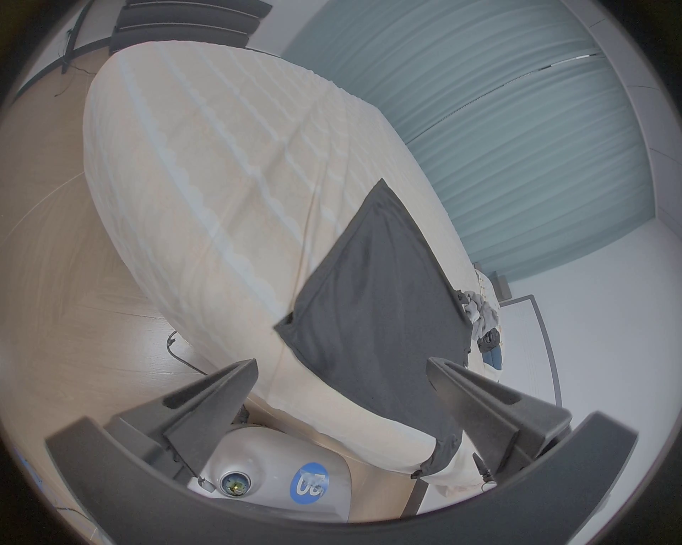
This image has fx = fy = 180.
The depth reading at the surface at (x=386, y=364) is 23.4 centimeters.
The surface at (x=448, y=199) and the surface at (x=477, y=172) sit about 35.2 centimeters from each other.
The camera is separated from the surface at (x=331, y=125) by 36.6 centimeters.
